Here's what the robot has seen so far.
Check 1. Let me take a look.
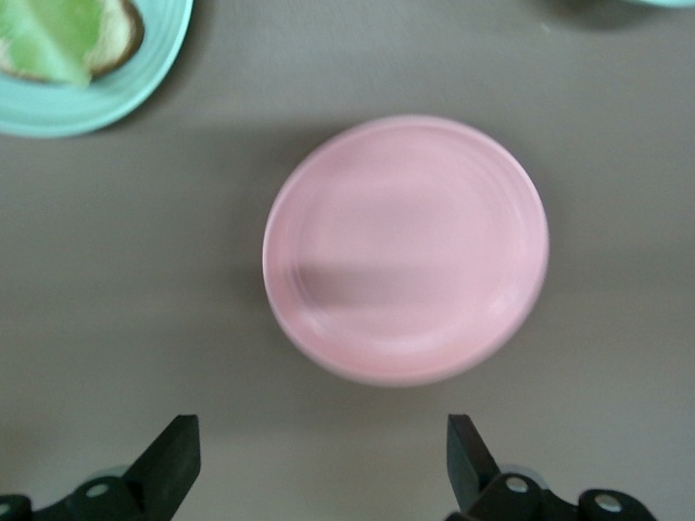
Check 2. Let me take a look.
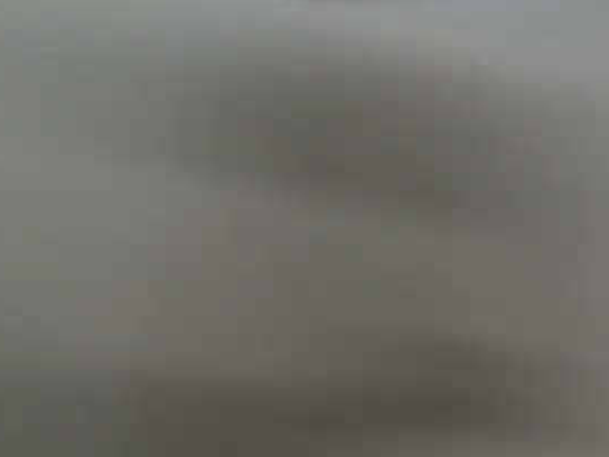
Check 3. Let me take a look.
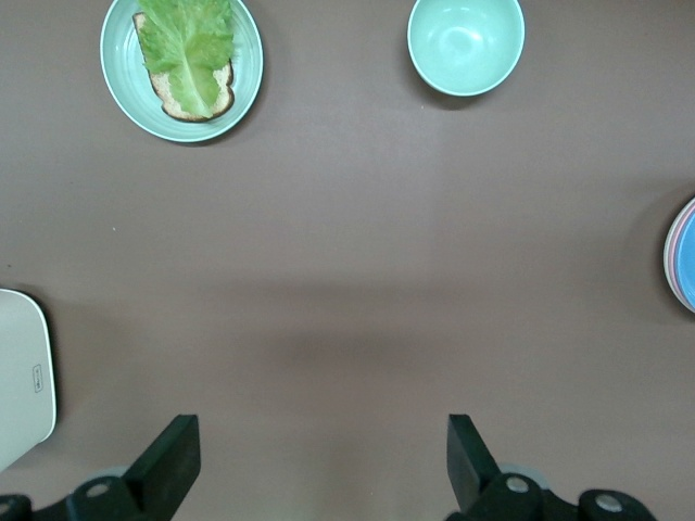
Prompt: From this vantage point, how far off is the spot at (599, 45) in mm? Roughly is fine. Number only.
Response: 531

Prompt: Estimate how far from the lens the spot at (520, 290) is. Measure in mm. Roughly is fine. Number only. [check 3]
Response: 584

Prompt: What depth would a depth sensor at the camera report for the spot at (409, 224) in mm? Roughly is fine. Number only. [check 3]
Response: 568

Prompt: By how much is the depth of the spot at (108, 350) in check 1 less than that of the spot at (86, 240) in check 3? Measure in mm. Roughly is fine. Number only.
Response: 242

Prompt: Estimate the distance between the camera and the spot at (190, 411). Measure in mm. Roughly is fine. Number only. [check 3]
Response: 619

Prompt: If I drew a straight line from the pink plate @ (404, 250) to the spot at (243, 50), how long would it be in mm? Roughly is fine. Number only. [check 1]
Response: 169

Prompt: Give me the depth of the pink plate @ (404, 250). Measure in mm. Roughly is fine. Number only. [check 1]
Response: 310

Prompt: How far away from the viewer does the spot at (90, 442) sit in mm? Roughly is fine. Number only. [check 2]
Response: 298

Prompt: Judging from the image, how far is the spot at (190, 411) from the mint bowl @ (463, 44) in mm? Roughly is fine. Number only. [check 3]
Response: 629

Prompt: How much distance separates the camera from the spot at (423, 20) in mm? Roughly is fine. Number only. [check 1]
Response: 255

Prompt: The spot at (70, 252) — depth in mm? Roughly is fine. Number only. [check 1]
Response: 301

